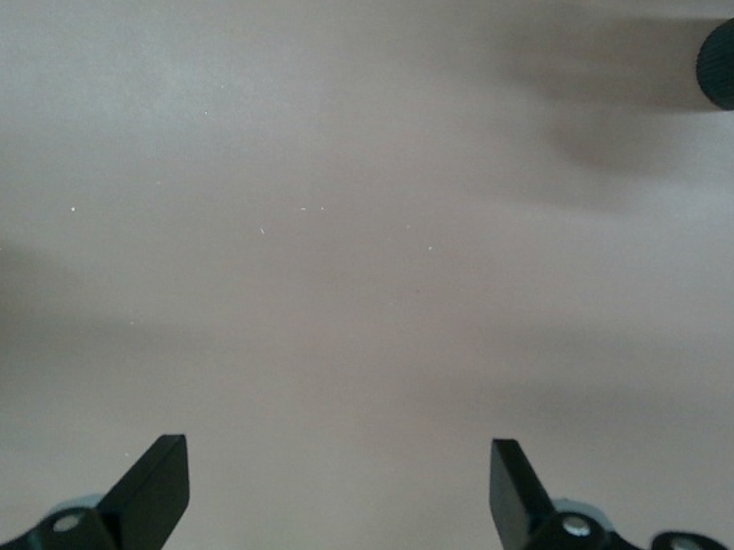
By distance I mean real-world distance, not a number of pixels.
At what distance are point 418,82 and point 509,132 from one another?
115mm

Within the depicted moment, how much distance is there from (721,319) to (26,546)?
2.266 ft

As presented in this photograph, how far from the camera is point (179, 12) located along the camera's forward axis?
0.557 m

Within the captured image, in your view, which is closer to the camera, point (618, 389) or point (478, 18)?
point (478, 18)

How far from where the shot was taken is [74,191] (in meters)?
0.597

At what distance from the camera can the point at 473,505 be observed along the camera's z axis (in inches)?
25.61

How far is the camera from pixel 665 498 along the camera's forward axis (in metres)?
0.639

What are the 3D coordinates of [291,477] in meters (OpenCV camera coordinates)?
(-0.094, 0.253, 0.653)

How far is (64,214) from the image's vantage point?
1.974ft

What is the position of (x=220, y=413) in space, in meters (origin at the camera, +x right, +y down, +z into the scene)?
(-0.179, 0.169, 0.640)

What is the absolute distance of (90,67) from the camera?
571 mm

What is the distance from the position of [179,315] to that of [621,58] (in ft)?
1.902

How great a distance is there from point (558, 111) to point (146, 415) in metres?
0.606

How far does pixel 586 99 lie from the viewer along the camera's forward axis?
55.7 cm

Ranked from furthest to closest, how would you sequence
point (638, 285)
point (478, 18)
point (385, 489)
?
point (385, 489) > point (638, 285) > point (478, 18)

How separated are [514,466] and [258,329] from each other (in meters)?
0.518

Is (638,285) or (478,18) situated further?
(638,285)

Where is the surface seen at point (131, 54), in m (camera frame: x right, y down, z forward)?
(-0.260, -0.244, 0.566)

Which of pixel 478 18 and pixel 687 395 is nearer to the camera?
pixel 478 18

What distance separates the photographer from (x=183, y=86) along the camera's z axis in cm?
57.1

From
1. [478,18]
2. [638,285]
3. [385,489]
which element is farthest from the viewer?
[385,489]

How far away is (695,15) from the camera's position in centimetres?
53.7

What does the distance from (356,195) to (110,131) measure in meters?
0.288
